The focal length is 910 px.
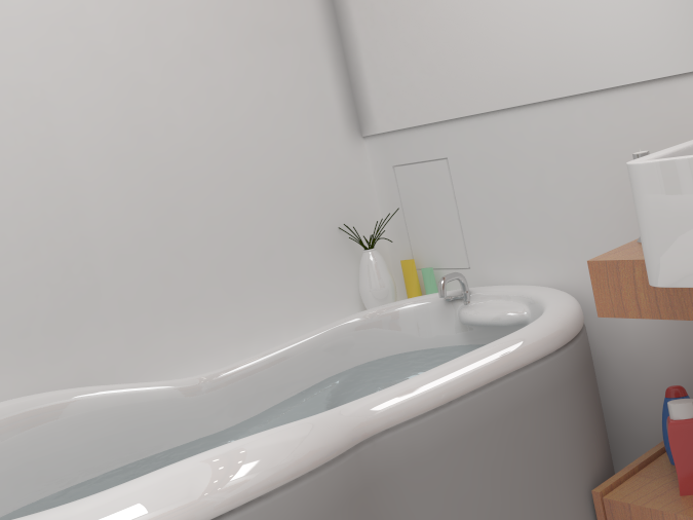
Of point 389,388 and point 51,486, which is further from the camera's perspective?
point 51,486

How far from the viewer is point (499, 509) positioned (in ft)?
6.28

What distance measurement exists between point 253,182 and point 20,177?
672mm

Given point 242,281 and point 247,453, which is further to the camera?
point 242,281

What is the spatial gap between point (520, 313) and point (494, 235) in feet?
0.99

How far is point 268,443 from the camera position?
148cm

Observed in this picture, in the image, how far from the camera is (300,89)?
2.73m

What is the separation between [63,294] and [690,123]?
1.54 m

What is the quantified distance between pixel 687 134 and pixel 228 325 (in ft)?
4.27

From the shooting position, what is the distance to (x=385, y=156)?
2.83m

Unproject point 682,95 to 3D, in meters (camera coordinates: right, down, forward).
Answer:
(0.75, -0.37, 2.03)

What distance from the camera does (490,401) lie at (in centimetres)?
190

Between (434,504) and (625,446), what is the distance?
0.82 meters

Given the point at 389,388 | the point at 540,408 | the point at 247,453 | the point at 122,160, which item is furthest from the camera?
the point at 122,160

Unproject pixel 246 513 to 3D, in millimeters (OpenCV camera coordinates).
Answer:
(-149, 378, 1384)

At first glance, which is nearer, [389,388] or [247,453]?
[247,453]

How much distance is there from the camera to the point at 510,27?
2326 millimetres

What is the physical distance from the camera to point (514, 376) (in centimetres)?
195

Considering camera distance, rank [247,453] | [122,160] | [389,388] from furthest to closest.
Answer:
[122,160] > [389,388] > [247,453]

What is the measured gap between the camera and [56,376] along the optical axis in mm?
2255

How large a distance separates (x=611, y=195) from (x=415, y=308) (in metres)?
0.64

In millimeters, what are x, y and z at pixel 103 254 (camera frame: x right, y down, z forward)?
(-624, -15, 2332)

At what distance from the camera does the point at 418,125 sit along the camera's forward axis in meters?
2.69
